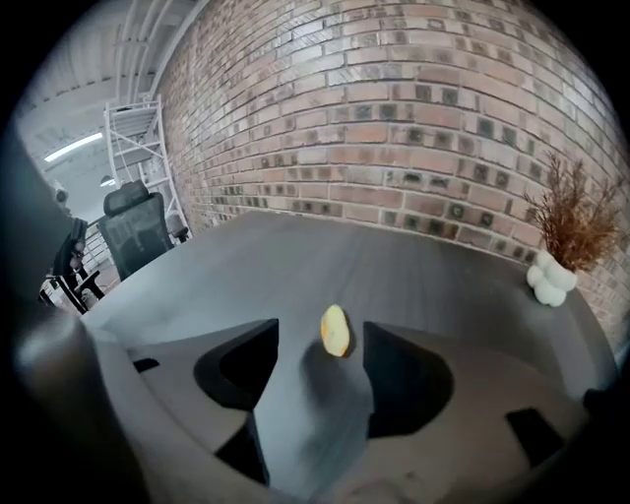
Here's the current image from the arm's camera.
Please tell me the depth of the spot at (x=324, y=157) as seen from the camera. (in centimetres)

Somewhere near 42.8 cm.

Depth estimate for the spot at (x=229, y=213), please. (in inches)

The spot at (x=229, y=213) sits about 33.9 in away.

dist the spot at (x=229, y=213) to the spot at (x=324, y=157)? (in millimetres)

I'd say 725 mm.

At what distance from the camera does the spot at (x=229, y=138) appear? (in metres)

About 0.564 m from the camera.

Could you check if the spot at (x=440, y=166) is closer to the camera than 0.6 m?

Yes

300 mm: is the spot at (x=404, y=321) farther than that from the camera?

No

